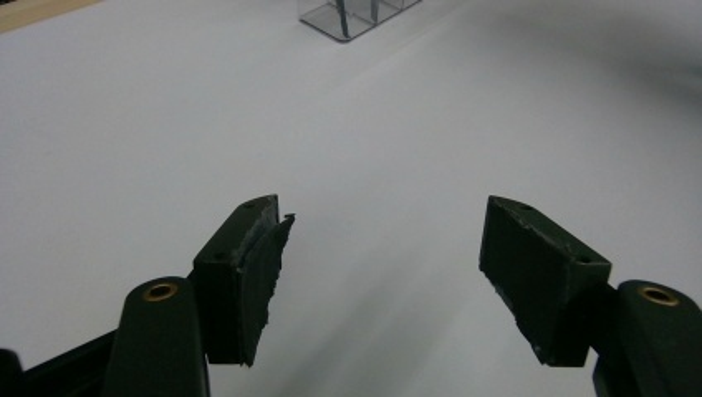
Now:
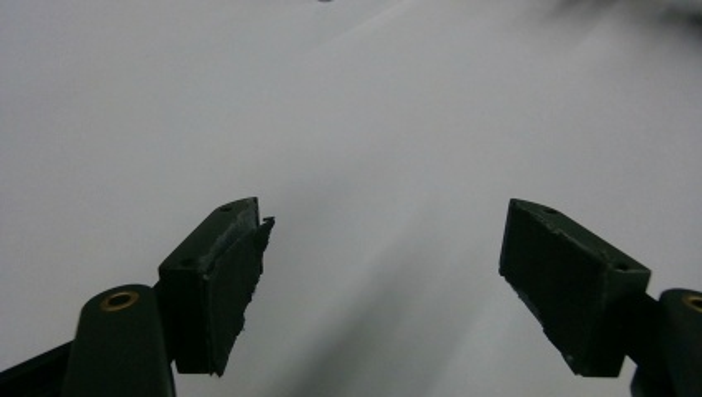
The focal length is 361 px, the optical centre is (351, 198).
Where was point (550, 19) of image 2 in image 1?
[556, 49]
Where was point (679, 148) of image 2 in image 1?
[683, 174]
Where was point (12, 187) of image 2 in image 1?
[76, 225]
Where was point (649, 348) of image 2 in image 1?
on the gripper
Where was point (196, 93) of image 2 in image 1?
[229, 133]
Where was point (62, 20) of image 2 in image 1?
[109, 69]
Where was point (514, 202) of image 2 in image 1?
on the gripper
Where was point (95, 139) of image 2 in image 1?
[143, 179]
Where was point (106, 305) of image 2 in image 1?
on the gripper
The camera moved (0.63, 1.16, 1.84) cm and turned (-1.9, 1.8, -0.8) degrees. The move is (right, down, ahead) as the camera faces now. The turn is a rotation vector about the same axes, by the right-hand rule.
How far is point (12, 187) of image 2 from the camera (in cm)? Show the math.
Match in image 1: (76, 225)
Lens distortion: small
Without the rotation = (76, 225) rotated by (1.9, -1.8, 0.8) degrees = (58, 210)
Shift in x = 58 - 12 = 46 px
Pixels from centre = 58 - 351 = -293 px
Depth = (focal length · move right - pixels from centre · move ahead) / shift = (361 · 0.63 - (-293) · 1.84) / 46 = (227.43 - (-539.12)) / 46 = 766.55 / 46 = 16.7 cm
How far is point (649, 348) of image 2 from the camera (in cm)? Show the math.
Match in image 1: it moves with the camera, so can't triangulate
Depth ≈ 6.3 cm
